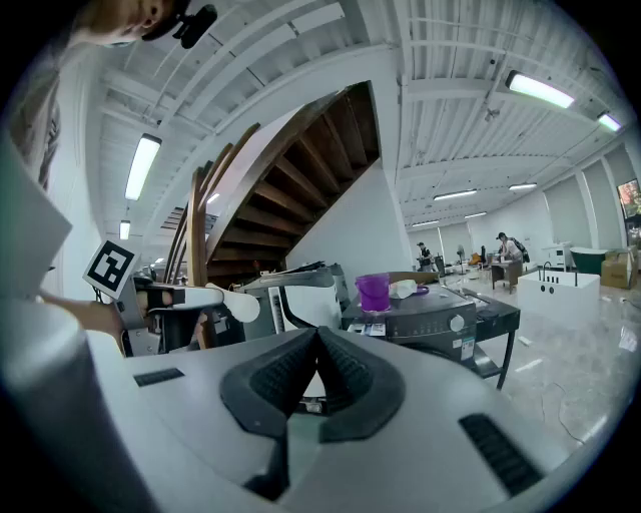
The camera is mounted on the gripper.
distance from camera to the spoon @ column 239, row 305 (m)? Number only.
0.23
camera-to-spot at column 387, row 218 minus camera-to-spot at column 450, row 350 (m)? Number only.
1.49
Which sits closer to the camera, the spot at column 398, row 212 or the spot at column 261, row 226, in this frame?
spot at column 261, row 226
Depth estimate for the spot at column 279, row 199, please. Use m. Number only.
1.46
what is distance of the spot at column 185, row 197 to the camera
Use m. Number only.
1.53
Report the depth value at the spot at column 372, row 171. Use m. Number only.
1.97
Next, the distance between the spot at column 398, row 212 and the spoon @ column 239, row 305. Use m. Number only.
2.32
